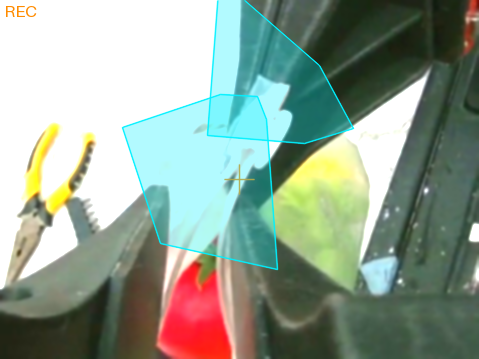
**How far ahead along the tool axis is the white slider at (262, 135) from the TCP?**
0.5 in forward.

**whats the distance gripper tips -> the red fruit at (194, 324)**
4.0 in.

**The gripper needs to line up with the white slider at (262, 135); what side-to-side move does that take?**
About 0.7 in right, I think.

